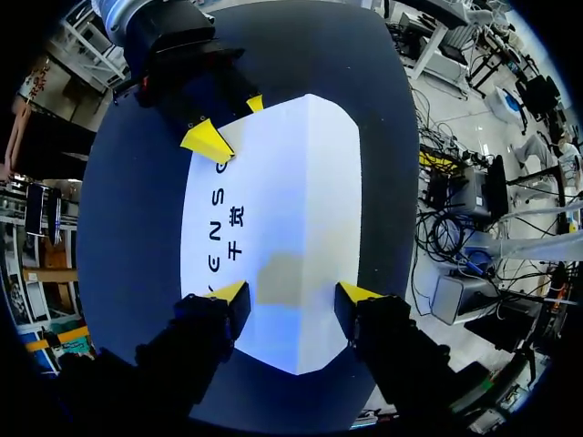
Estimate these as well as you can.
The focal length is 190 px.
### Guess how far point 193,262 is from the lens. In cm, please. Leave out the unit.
15.4

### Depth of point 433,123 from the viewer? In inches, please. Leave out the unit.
37.6

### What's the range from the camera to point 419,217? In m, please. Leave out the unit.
0.818

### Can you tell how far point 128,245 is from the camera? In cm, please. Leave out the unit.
21.9

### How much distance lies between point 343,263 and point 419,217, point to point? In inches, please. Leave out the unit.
36.3

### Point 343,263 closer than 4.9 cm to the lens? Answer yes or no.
no

